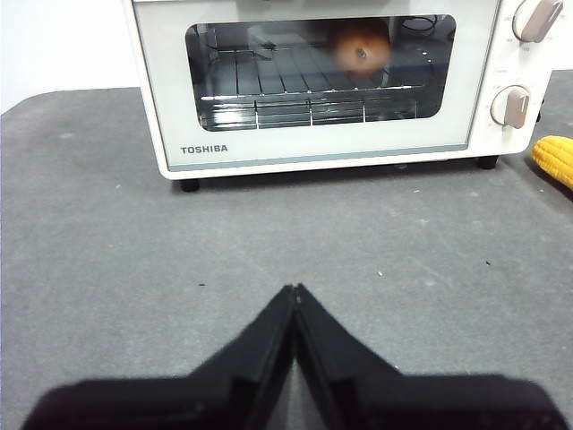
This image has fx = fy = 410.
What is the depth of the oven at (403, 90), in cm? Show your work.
Physical size ≈ 35.5 cm
Endpoints: (141, 90), (545, 90)
Size in the image = 545 - 141 = 404 px
Depth = focal length * physical size / size in the image = 410 * 35.5 / 404 = 36.0 cm
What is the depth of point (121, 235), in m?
0.348
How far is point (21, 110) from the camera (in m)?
0.623
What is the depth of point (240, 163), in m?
0.378
